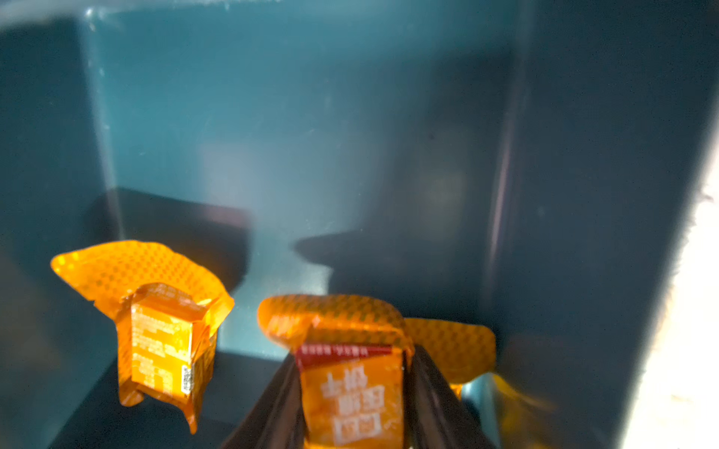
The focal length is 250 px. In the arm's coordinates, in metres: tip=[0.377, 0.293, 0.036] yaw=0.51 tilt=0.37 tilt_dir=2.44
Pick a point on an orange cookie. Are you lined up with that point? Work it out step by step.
Orange cookie: at (349, 397)
Going straight down, the gripper lands at: (355, 364)
Error right in the picture ≈ 0.001 m
Error up in the picture ≈ 0.003 m
Picture right, in the arm's axes = (cos(yaw), sin(yaw)) = (cos(0.51), sin(0.51)) = (0.873, 0.488)
Picture up, in the arm's axes = (-sin(yaw), cos(yaw)) = (-0.488, 0.873)
Move = error right × picture right + error up × picture up = 0.001 × (0.873, 0.488) + 0.003 × (-0.488, 0.873) = (-0.001, 0.003) m
Goal = tip + move = (0.377, 0.293) + (-0.001, 0.003) = (0.376, 0.296) m
Distance to move = √((-0.001)² + 0.003²) = 0.003 m
Lined up (within 0.02 m)? 0.003 < 0.02, so yes
